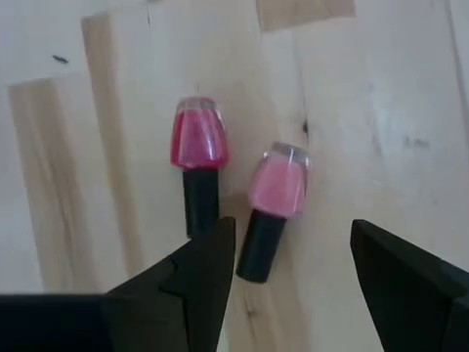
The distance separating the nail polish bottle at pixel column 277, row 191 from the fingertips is 4.2 cm.
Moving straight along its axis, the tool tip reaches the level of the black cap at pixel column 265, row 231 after 3.4 cm.
